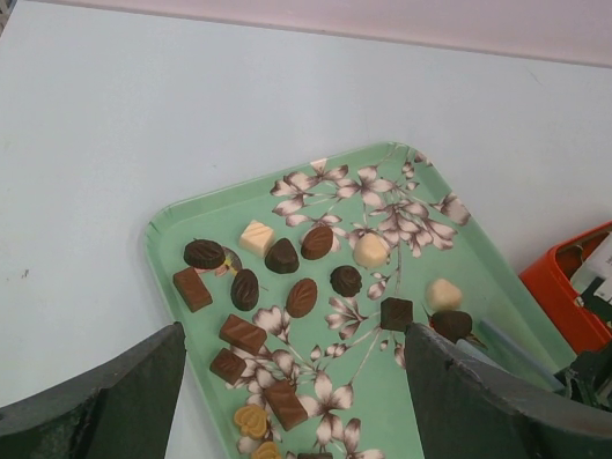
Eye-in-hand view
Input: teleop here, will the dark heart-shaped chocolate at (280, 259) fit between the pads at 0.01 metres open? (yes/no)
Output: no
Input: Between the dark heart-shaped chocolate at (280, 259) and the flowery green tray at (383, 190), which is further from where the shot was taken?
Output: the flowery green tray
